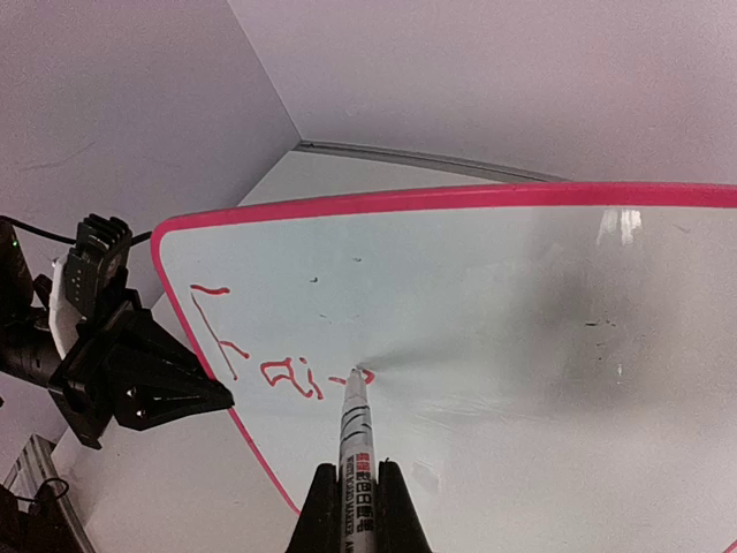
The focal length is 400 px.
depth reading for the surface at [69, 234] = 18.6 inches.
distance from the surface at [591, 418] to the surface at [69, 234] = 24.8 inches.
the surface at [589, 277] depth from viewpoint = 4.3 inches.
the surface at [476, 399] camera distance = 5.9 inches.
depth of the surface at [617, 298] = 4.2 inches.
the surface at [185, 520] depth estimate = 13.9 inches.
